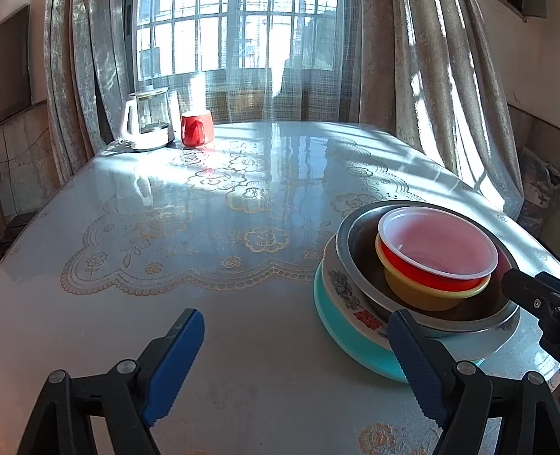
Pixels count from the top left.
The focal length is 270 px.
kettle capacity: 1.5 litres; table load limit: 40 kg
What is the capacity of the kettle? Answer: 1.5 litres
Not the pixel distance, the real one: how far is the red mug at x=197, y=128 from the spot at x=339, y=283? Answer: 57.3 centimeters
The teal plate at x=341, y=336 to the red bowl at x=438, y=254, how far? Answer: 13.8 centimeters
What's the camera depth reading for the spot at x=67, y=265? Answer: 28.7 centimeters
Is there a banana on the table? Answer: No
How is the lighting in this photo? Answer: Bright daylight from the window
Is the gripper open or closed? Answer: Open
